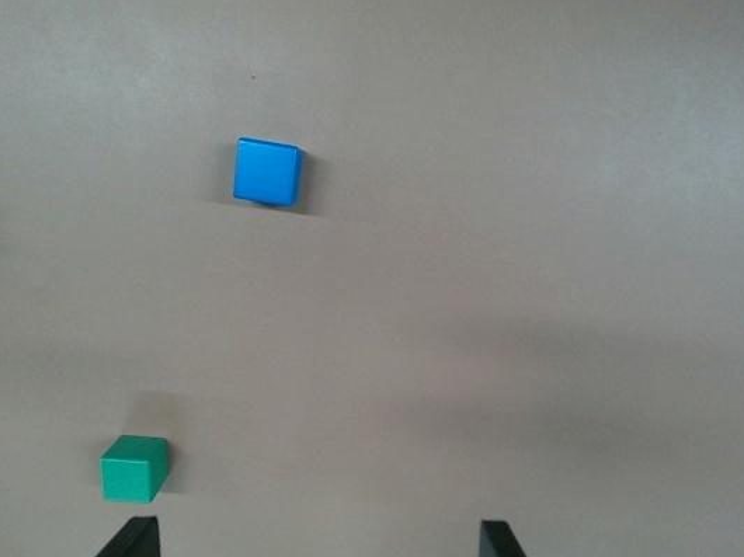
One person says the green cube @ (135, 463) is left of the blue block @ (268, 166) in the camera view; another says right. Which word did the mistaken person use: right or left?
right
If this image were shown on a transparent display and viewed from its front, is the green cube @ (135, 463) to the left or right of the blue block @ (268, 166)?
left
